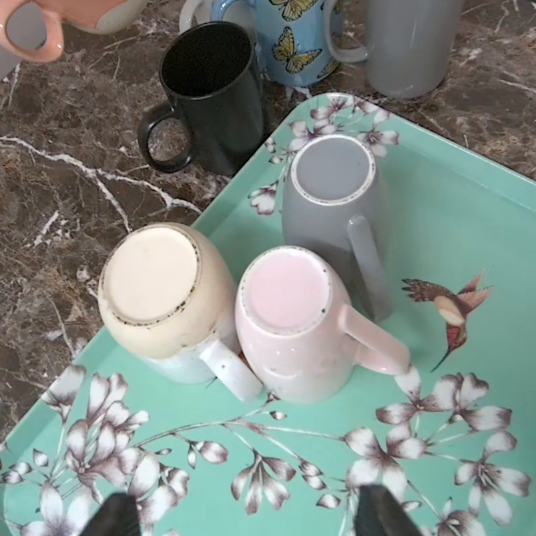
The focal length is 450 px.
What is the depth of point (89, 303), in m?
0.400
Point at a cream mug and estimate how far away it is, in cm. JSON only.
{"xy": [165, 288], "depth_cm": 27.7}
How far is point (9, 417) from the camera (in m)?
0.369
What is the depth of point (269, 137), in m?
0.427
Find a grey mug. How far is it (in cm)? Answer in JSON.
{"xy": [335, 191], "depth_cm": 27.4}
